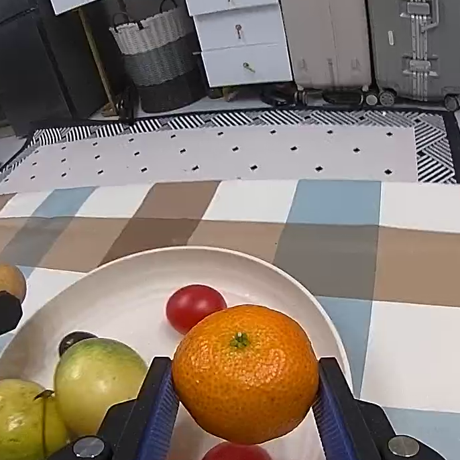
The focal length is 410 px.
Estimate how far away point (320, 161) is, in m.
1.166
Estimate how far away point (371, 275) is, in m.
0.236
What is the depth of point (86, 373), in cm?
16.2
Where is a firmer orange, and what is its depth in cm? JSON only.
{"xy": [245, 369], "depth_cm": 10.2}
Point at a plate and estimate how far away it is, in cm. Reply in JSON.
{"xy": [122, 296], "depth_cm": 24.6}
